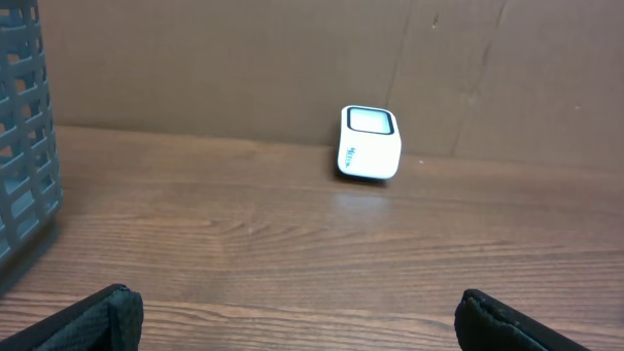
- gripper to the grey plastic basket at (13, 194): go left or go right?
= left
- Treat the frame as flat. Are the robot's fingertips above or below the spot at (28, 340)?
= above
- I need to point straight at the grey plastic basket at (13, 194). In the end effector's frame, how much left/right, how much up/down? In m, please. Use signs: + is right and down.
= [-0.226, 0.050]
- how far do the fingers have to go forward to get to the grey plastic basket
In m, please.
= 0.163
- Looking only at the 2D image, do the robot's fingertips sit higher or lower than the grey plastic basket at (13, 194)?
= lower
